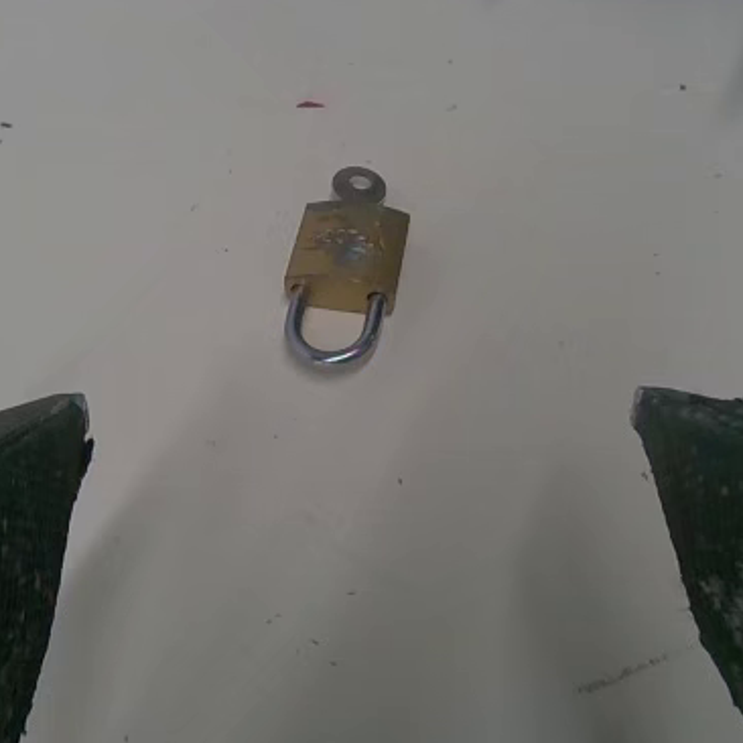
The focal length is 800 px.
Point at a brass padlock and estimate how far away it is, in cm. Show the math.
Pixel: (348, 250)
Edge pixels: (290, 254), (397, 280)
Span in pixels = √((397 - 290)² + (280 - 254)²) = 110 px
Actual span ≈ 2.3 cm
Depth = focal length · actual span / span in pixels = 800 · 2.3 / 110 = 16.7 cm
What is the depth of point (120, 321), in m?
0.168
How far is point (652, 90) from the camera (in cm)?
19.6
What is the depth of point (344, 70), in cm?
20.9
